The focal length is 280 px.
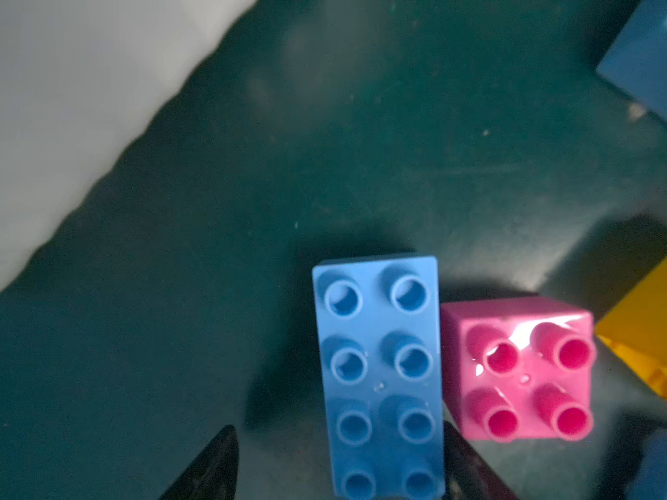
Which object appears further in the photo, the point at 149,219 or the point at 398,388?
the point at 149,219

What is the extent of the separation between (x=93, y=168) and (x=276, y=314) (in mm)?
62

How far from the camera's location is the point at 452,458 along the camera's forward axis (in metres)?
0.075

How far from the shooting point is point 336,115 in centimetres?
8.8

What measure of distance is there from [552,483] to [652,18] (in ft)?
0.409

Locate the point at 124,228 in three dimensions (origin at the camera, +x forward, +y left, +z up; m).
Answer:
(0.097, 0.071, 0.007)

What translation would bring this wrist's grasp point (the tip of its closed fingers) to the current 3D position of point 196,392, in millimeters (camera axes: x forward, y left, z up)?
(8, 49, 10)

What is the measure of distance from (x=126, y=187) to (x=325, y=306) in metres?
0.079

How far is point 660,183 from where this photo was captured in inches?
3.16

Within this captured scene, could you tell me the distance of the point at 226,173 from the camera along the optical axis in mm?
92

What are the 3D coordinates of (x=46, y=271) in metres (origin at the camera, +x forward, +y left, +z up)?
(0.100, 0.102, -0.007)

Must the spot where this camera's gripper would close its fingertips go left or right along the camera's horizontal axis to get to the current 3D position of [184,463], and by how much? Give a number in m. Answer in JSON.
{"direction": "left", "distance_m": 0.056}

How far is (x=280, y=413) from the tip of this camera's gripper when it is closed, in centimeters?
2.0

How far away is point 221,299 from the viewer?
95 mm

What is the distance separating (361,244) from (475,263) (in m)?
0.036

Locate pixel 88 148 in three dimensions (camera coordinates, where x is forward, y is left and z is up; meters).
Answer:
(0.072, 0.061, 0.023)

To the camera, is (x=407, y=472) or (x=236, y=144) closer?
(x=407, y=472)

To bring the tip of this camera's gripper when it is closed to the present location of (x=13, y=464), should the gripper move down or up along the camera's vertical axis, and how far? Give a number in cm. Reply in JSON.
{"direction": "down", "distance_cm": 2.3}

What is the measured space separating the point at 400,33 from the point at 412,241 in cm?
5.6

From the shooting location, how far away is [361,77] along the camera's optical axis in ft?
0.284

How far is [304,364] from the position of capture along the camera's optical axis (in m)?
0.094

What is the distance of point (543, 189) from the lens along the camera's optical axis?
83mm

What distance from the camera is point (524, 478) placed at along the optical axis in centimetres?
8.8

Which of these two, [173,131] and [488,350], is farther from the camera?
[173,131]
